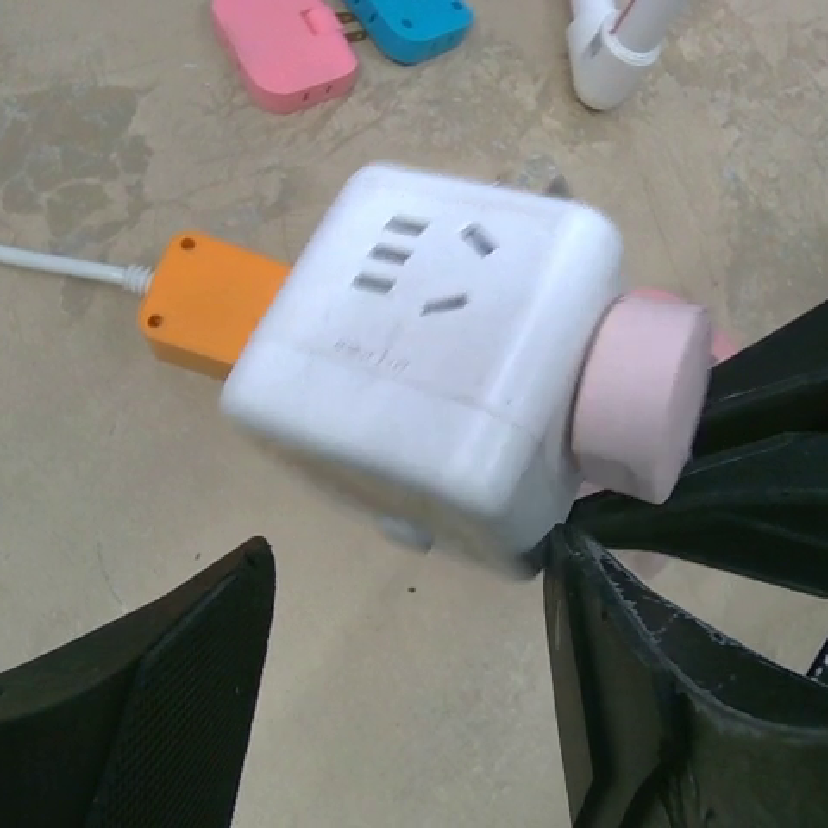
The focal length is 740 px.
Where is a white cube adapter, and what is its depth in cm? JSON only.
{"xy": [406, 378], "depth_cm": 11.7}
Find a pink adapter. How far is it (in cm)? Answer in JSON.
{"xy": [285, 42], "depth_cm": 35.6}
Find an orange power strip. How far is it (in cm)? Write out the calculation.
Location: (214, 283)
Edges: (180, 366), (233, 246)
Apparent span = √((233 - 180)² + (366 - 246)²) = 131 px
Real span ≈ 5.4 cm
Distance from the camera = focal length × real span / apparent span = 740 × 5.4 / 131 = 30.5 cm
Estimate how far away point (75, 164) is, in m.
0.330
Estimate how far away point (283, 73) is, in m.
0.353
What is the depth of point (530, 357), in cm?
11.4
